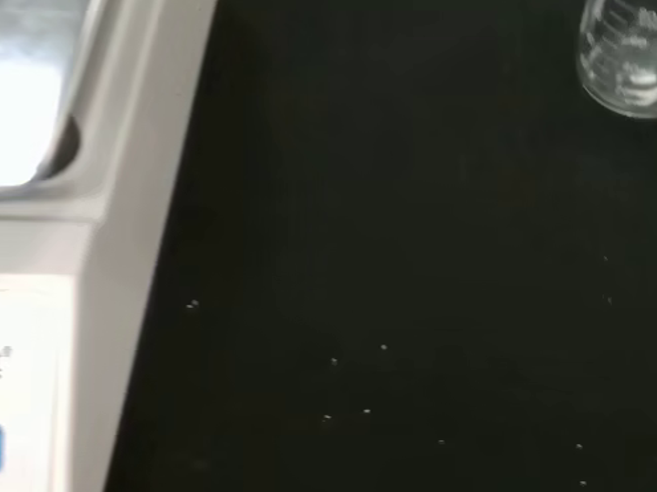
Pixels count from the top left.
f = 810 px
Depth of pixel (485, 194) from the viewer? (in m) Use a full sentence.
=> Seen from the camera, pixel (485, 194) lies at a depth of 0.294 m.
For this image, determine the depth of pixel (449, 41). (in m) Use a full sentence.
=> The camera depth at pixel (449, 41) is 0.333 m.
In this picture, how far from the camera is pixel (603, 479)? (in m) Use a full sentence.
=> The depth of pixel (603, 479) is 0.241 m.
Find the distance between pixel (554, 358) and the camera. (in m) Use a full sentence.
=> The distance between the lens and pixel (554, 358) is 0.261 m.
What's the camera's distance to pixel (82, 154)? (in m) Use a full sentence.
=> The range from the camera to pixel (82, 154) is 0.244 m.
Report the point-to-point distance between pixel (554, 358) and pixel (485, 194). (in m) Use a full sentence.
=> Going straight from pixel (554, 358) to pixel (485, 194) covers 0.066 m.
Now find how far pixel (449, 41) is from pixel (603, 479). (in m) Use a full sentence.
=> The actual distance between pixel (603, 479) and pixel (449, 41) is close to 0.181 m.
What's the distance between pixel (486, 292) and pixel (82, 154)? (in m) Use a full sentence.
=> The segment joining pixel (486, 292) and pixel (82, 154) has a length of 0.137 m.
